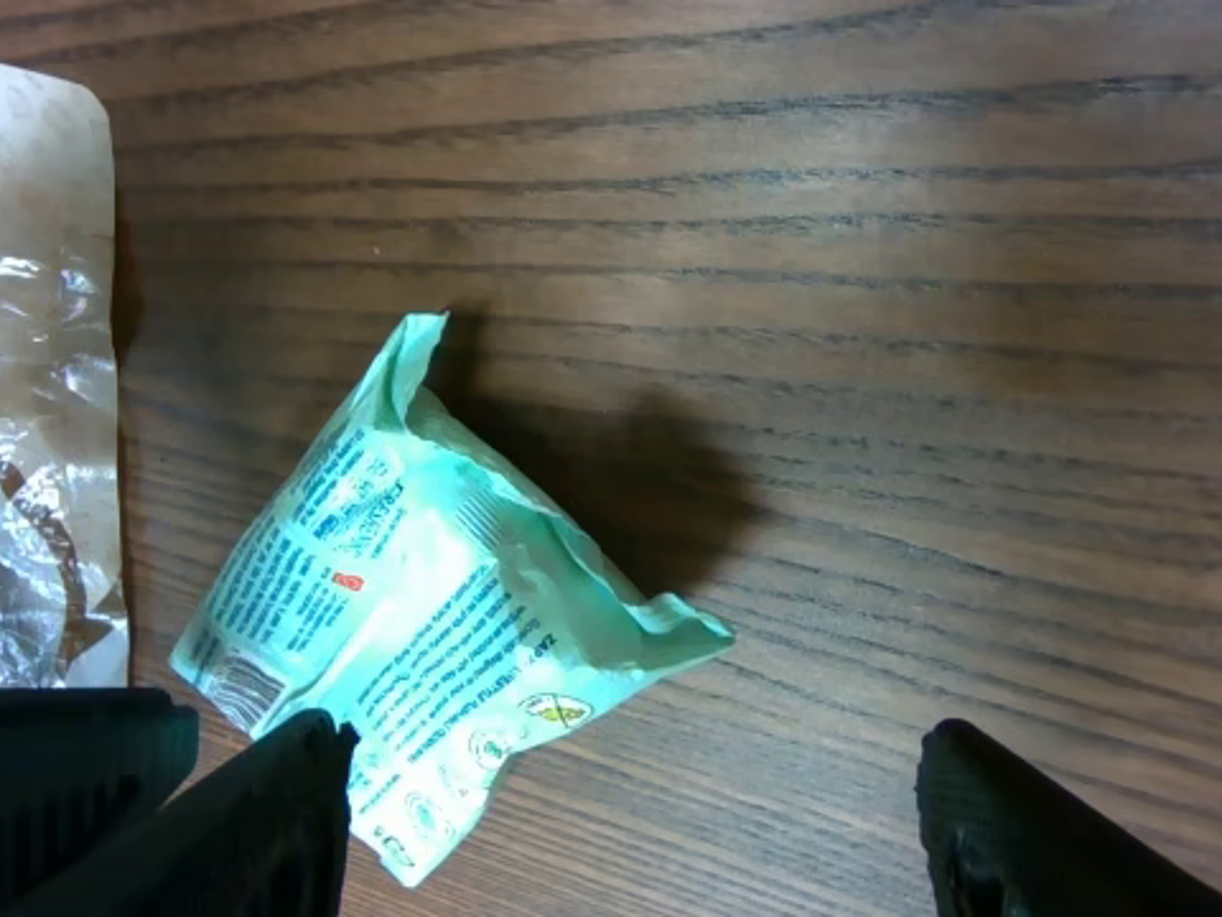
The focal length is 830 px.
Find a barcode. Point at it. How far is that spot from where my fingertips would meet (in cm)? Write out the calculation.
Where the fingertips would meet: pixel (650, 757), depth ≈ 9.5 cm
Barcode: pixel (248, 689), depth ≈ 17.9 cm
Forward = object depth − fingertip depth = 17.9 − 9.5 = 8.4 cm
Right of the fingertips ≈ -8.8 cm
Down from the fingertips ≈ 1.6 cm
Straight-line distance = √(forward² + right² + down²) = √(8.4² + (-8.8)² + 1.6²) = 12.3 cm
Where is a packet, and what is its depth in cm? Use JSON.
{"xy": [418, 610], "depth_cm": 14.1}
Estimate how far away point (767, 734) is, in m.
0.162
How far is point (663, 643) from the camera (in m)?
0.129
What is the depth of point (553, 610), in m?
0.127
